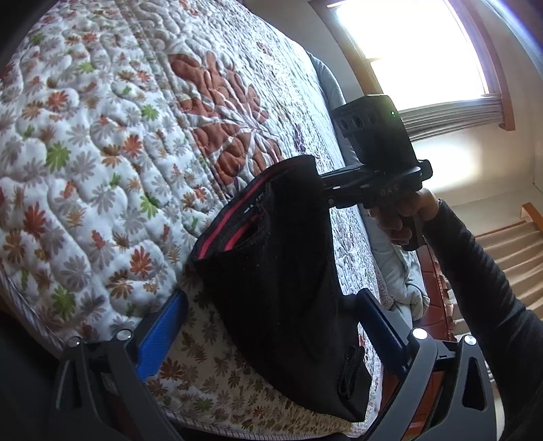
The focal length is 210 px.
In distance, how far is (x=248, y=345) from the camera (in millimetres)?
129

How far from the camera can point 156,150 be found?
106mm

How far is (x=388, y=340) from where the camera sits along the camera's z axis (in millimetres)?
76

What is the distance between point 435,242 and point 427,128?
1.983 m

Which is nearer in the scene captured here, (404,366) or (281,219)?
(404,366)

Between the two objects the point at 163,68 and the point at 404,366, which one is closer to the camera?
the point at 404,366

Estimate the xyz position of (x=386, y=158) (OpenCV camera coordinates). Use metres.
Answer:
(0.124, -0.078, 0.190)

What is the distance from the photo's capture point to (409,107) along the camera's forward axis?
1.387 metres

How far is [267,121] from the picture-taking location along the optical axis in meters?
0.244

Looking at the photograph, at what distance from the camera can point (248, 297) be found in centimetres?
11.8

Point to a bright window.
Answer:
[424,48]

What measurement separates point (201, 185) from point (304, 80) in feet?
3.253

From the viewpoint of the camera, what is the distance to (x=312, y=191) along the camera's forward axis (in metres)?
0.172

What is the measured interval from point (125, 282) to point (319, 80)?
1.535 m

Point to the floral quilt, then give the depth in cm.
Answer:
(102,170), 7.4 cm

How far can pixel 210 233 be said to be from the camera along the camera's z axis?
0.130m

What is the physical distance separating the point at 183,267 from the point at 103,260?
4.8 cm

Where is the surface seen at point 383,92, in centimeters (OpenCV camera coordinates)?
(114.5, -141.0, 155.4)

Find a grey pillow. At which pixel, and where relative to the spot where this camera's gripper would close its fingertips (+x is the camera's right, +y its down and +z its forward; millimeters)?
[400, 271], offset (718, 192, 849)

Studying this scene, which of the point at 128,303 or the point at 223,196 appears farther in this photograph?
the point at 223,196
